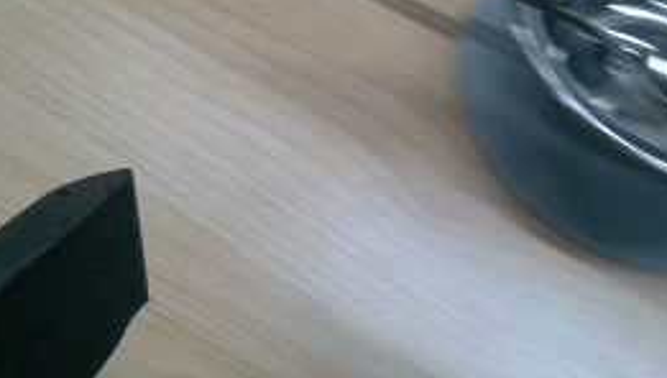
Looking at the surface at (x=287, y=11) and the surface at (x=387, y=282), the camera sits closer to the surface at (x=387, y=282).
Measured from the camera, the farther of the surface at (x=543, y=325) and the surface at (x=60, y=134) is the surface at (x=60, y=134).
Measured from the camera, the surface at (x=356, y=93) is 22 cm away.
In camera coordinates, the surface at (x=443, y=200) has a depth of 20 cm.
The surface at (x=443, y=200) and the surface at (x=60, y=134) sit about 15 cm from each other.
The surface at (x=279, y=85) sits 22 cm from the camera.
